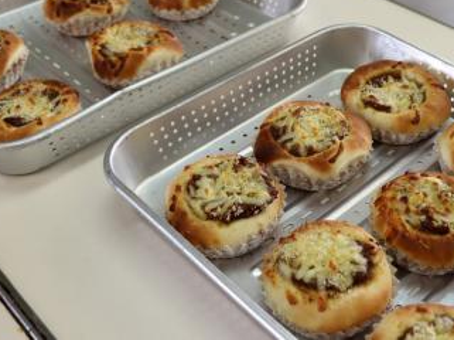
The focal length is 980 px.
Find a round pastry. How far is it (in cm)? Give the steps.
Pixel: (327, 279)
Endpoints: (260, 279), (393, 278)
Apparent span = √((393 − 260)² + (279 − 278)²) = 133 px
Actual span ≈ 8.3 cm
Depth = focal length × actual span ÷ apparent span = 980 × 8.3 ÷ 133 = 61.2 cm
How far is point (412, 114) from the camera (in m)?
0.736
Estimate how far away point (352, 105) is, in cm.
76.3
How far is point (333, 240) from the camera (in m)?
0.634
